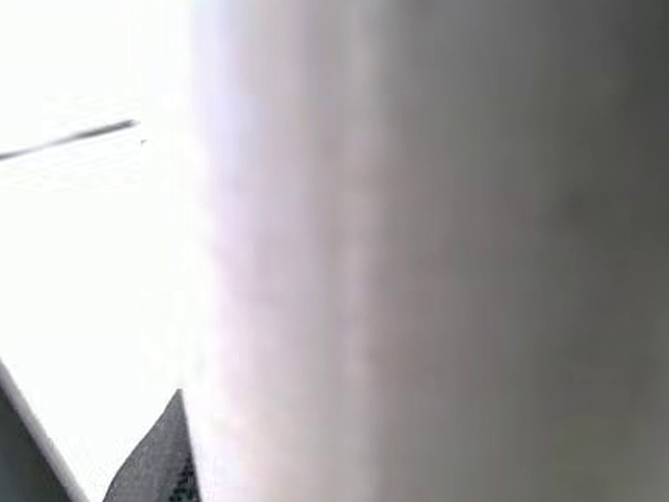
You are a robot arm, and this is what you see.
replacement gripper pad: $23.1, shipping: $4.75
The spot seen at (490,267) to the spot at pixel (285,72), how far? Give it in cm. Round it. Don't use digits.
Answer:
Two centimetres
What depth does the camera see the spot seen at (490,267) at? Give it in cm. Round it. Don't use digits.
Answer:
Four centimetres
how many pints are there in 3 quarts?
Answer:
6 pints
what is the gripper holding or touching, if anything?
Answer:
can't tell, it's too blurry
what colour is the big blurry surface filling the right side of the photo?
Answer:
it's grey.
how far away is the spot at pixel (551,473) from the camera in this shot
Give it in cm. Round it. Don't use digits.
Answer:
Five centimetres
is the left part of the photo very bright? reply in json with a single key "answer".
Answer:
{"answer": "yes"}
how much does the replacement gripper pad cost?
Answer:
$23.1
